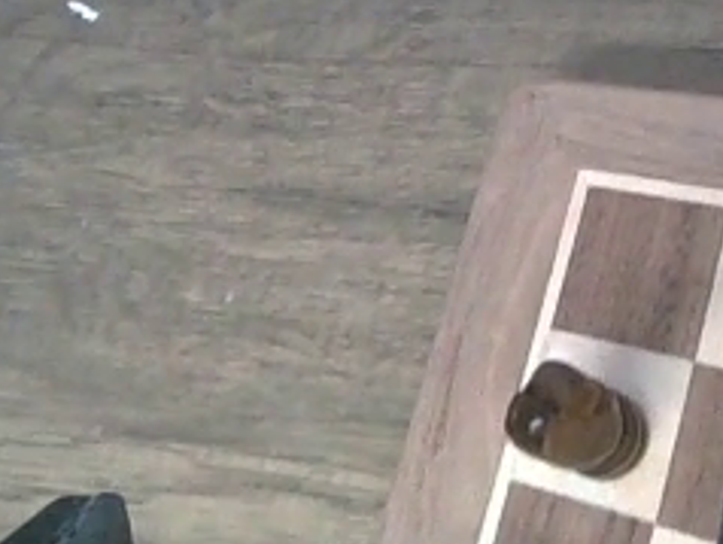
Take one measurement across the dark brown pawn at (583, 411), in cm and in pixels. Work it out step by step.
Real size: about 1.5 cm
Opposite edges: (557, 464), (598, 383)
Size in the image = sqrt((598 - 557)^2 + (464 - 383)^2) = 91 px
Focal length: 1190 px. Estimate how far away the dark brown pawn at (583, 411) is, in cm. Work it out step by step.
Distance = focal length * real size / size in the image = 1190 * 1.5 / 91 = 19.6 cm
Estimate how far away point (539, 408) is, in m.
0.196
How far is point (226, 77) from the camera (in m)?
0.338
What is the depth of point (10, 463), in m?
0.324
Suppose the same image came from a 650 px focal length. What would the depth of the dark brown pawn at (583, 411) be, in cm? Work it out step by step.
Distance = focal length * real size / size in the image = 650 * 1.5 / 91 = 10.7 cm
